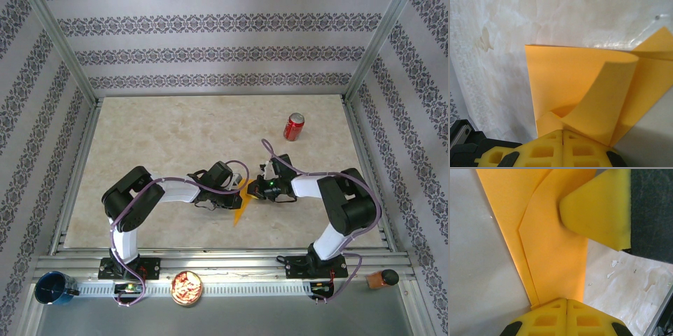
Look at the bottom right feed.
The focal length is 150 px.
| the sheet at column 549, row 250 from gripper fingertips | 40 mm. |
